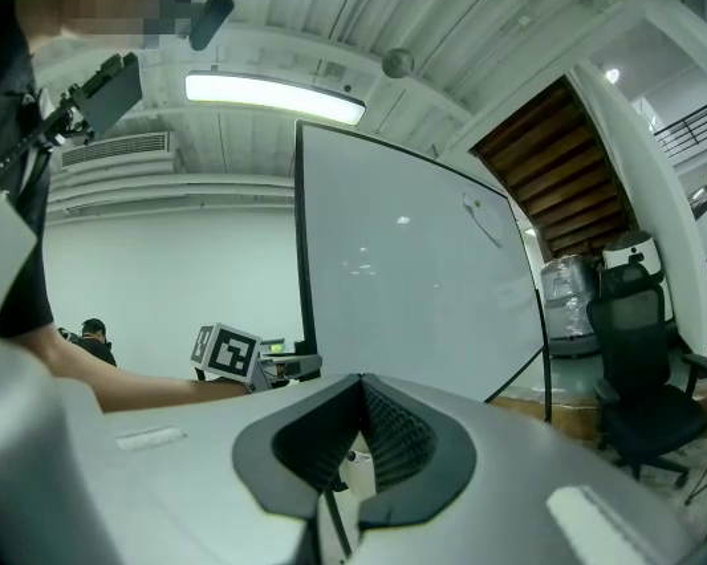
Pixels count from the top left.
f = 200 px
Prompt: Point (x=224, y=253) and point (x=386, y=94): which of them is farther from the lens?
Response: point (x=224, y=253)

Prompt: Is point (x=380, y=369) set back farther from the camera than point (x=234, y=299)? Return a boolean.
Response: false

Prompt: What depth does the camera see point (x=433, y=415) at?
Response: 0.06 m

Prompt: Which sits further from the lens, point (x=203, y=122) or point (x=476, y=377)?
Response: point (x=203, y=122)

